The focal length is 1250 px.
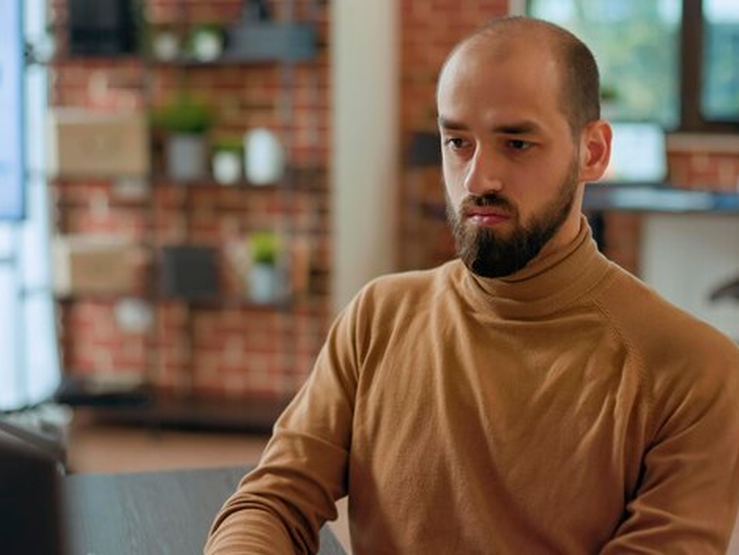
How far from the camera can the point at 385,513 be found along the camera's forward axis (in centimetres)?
139

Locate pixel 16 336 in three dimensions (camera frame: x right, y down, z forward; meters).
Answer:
(-1.31, 0.22, 4.65)

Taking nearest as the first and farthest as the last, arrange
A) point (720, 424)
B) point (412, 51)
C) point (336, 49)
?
1. point (720, 424)
2. point (336, 49)
3. point (412, 51)

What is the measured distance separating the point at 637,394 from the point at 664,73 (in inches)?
181

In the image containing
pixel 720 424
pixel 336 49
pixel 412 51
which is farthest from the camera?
pixel 412 51

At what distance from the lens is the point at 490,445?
1.34m

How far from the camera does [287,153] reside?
4.68 metres

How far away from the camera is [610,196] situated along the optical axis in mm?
5012

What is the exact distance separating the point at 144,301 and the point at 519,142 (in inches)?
143

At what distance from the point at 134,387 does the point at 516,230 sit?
3664 mm

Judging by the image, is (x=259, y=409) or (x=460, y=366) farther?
(x=259, y=409)

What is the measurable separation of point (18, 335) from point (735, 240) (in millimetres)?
3000

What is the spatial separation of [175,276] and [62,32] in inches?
42.1

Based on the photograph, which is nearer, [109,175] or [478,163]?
[478,163]

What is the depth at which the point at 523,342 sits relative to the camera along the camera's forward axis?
137 centimetres

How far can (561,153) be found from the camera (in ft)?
4.33

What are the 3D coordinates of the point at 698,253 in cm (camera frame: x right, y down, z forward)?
(142, -11, 542)

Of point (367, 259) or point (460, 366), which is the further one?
point (367, 259)

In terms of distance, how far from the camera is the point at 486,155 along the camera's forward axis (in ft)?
4.24

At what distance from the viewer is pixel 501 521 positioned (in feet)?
4.35

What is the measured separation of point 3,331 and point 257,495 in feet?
12.4

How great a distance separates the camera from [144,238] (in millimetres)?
4891

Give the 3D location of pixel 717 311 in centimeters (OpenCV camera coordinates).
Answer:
(151, 15, 545)
